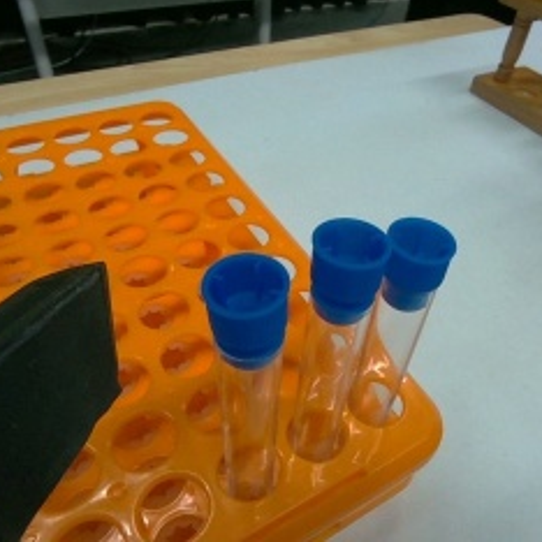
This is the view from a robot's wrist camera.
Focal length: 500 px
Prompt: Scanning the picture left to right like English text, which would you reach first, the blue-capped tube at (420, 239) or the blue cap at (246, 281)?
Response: the blue cap

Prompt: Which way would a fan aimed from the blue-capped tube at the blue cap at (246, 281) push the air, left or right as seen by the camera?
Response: left

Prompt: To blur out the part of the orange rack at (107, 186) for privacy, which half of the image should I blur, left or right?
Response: left

